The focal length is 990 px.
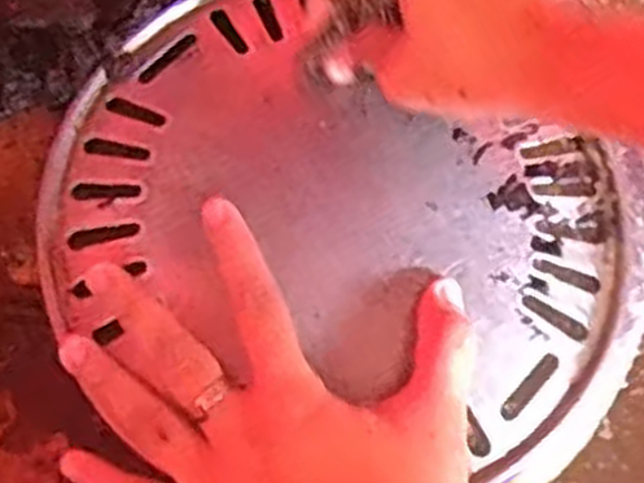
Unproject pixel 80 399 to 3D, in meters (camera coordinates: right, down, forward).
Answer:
(-0.092, 0.060, 0.384)

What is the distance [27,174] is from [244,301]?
113mm

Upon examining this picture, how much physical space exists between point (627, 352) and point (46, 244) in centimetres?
28.0

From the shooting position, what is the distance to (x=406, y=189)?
39.8cm

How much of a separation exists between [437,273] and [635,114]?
0.104 meters

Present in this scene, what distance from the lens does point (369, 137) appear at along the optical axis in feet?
1.326

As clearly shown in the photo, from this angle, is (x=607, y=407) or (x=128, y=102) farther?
(x=607, y=407)

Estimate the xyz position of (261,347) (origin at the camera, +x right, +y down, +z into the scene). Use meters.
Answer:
(-0.022, 0.039, 0.368)

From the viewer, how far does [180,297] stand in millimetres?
379

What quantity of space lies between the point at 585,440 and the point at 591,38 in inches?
8.79

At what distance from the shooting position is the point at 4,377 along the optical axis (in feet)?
1.273

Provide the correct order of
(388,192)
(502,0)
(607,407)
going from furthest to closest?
(607,407) → (388,192) → (502,0)

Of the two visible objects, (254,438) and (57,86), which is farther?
(57,86)

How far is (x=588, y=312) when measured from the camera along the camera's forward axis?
40.2 centimetres

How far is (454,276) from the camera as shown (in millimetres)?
390

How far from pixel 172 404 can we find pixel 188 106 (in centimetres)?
12.5

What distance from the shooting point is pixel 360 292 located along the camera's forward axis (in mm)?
385

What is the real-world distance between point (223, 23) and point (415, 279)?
0.142 meters

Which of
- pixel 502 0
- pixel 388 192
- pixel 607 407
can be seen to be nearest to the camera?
pixel 502 0

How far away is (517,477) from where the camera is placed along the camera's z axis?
1.564ft

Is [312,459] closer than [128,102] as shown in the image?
Yes

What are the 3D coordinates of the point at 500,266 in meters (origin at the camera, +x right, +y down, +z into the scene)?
(0.071, 0.010, 0.396)

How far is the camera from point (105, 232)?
39.4 cm
